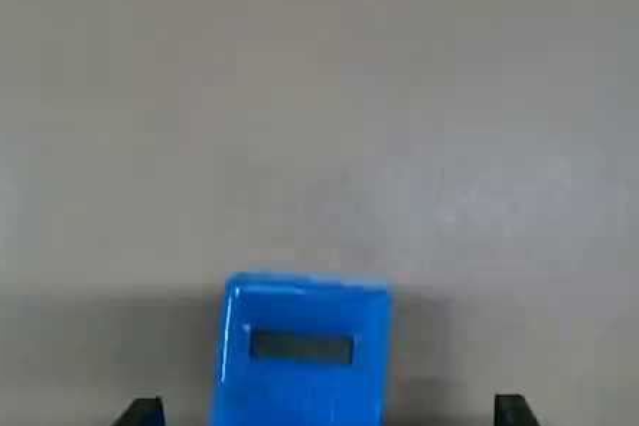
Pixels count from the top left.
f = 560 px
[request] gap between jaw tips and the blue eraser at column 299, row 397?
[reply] 1.1 cm
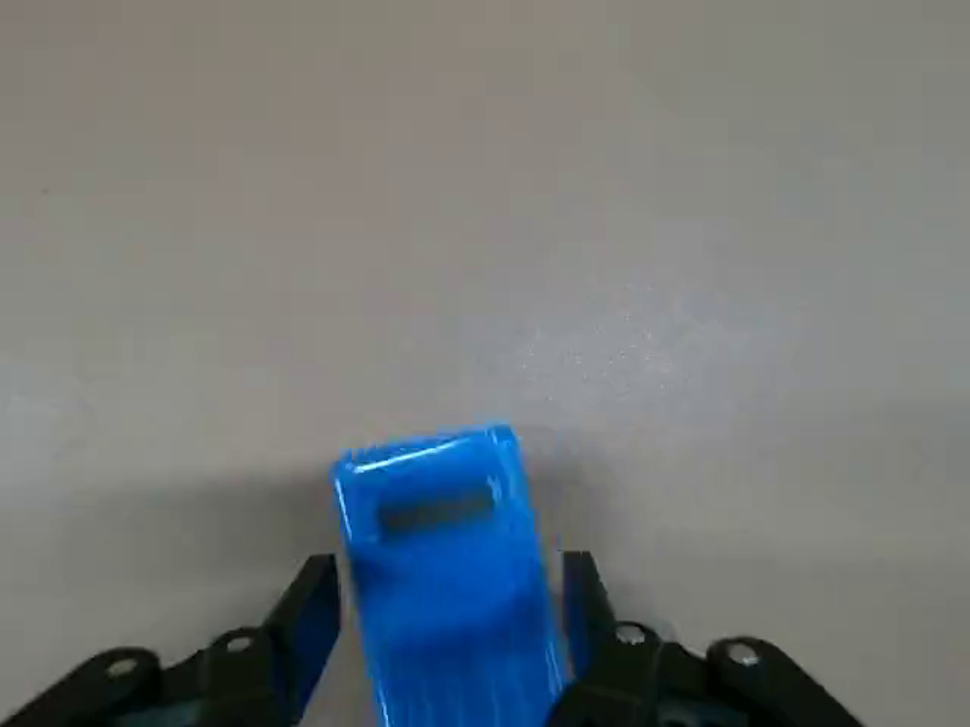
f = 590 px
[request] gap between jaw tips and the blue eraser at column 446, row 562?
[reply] 0.6 cm
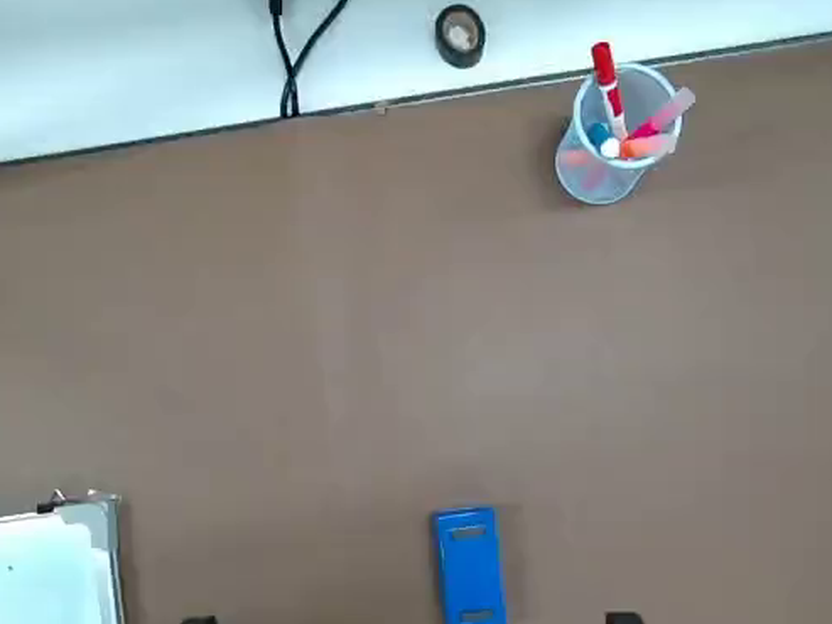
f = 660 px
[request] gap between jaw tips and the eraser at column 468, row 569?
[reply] 42.6 cm
